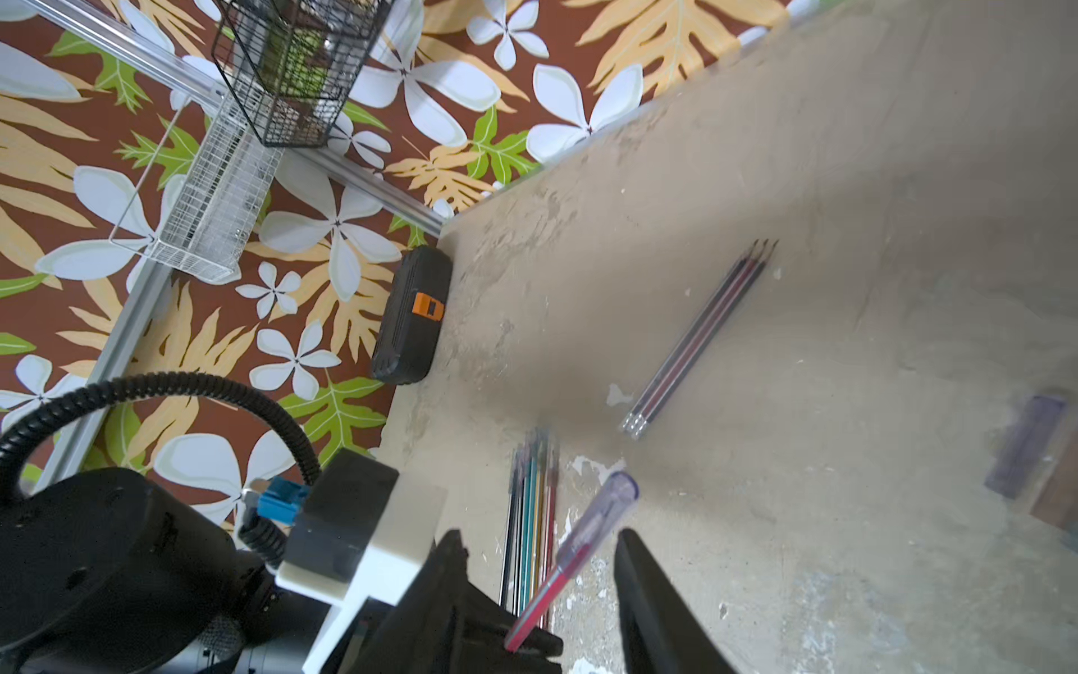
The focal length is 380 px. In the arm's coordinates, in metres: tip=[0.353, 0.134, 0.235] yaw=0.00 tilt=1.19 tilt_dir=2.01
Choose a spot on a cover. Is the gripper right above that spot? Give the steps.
Cover: at (602, 514)
Where the gripper would land: (804, 570)
Error right in the picture: about -0.001 m
Error up in the picture: about 0.011 m
Picture right, in the arm's axes = (cos(yaw), sin(yaw)) = (cos(0.00), sin(0.00)) = (1.000, 0.000)
Picture up, in the arm's axes = (-sin(yaw), cos(yaw)) = (0.000, 1.000)
Move = error right * picture right + error up * picture up = -0.001 * (1.000, 0.000) + 0.011 * (0.000, 1.000) = (-0.001, 0.011) m
Target = tip + move = (0.353, 0.134) + (-0.001, 0.011) = (0.352, 0.145) m
Length of the move = sqrt((-0.001)^2 + 0.011^2) = 0.011 m
Lined up (within 0.02 m)? 0.011 < 0.02, so yes
